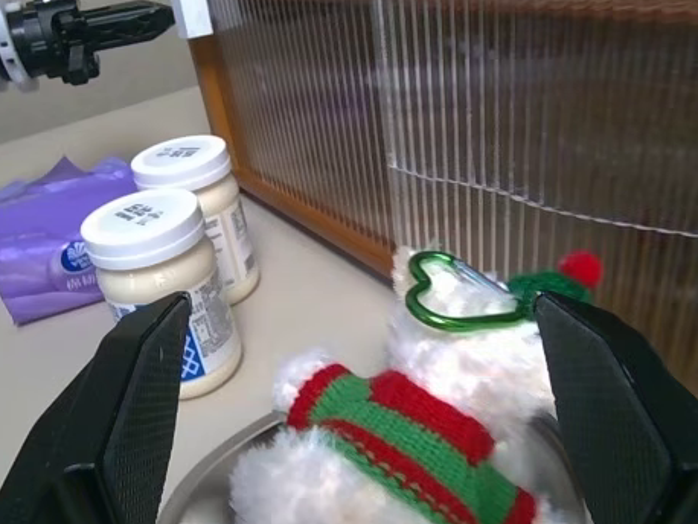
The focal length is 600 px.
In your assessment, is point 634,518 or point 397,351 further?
point 397,351

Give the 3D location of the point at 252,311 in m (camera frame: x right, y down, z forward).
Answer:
(-0.059, 0.030, 0.365)

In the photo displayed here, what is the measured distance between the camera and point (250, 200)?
0.497 m

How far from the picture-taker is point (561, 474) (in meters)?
0.192

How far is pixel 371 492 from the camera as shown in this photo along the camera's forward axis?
16.8cm

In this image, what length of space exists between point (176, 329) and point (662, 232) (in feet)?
0.560

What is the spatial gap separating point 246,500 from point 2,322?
0.919 ft

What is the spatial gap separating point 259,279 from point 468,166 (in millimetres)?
179

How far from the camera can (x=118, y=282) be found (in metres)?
0.271

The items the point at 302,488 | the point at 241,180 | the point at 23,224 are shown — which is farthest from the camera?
the point at 241,180

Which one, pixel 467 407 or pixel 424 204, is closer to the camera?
pixel 467 407

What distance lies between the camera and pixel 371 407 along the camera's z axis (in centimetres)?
18.9

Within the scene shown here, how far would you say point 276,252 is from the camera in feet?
1.378

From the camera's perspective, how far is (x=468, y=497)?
0.567 feet

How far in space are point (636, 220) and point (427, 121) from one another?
101 mm

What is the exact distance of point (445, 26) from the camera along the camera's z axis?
243mm

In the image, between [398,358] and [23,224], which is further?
[23,224]

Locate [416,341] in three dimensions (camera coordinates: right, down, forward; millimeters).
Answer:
(21, 25, 190)

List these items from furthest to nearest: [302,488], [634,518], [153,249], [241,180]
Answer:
[241,180]
[153,249]
[302,488]
[634,518]

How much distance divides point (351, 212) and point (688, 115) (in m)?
0.211

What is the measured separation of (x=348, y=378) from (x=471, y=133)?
0.114m

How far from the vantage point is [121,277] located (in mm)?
270

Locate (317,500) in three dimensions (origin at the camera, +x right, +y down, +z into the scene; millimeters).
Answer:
(-9, 69, 172)
